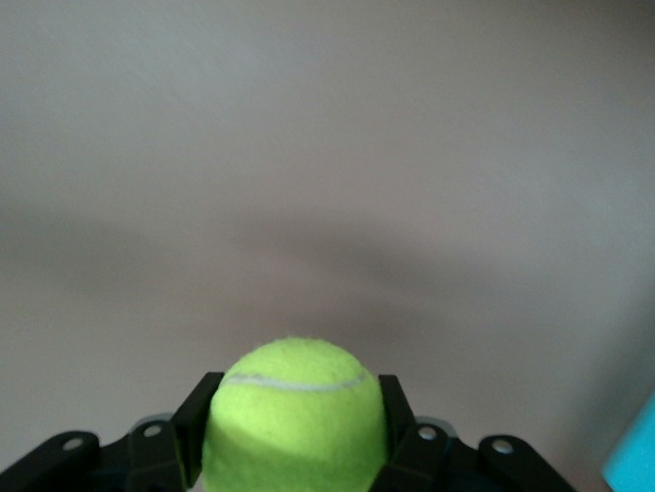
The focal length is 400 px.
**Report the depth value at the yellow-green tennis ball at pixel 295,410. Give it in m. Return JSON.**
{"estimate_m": 0.116}

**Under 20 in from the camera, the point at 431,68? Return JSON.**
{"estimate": true}

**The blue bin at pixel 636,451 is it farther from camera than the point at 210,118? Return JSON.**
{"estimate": true}

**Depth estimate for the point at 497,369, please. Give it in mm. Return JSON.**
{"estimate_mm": 363}

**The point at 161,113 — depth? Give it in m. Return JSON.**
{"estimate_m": 0.282}

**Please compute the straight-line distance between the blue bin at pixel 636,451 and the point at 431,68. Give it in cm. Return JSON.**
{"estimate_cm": 41.9}

